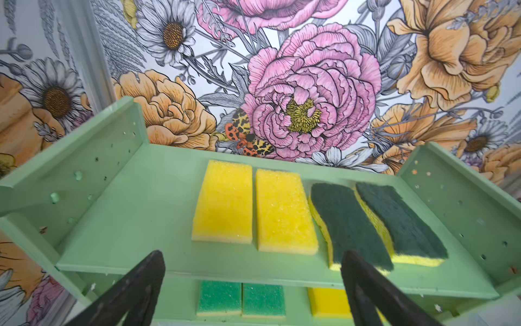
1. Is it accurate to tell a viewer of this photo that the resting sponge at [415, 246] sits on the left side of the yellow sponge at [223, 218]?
no
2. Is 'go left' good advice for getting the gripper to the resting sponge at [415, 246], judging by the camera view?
no
